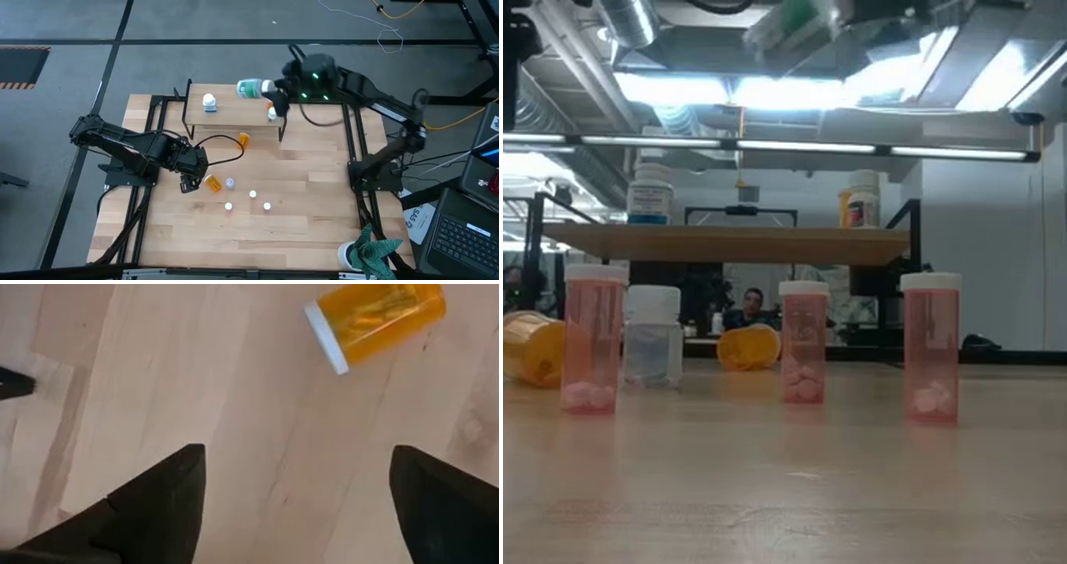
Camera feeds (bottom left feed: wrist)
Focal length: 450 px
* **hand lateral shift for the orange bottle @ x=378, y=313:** 0.055m right
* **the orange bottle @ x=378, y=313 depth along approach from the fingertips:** 0.141m
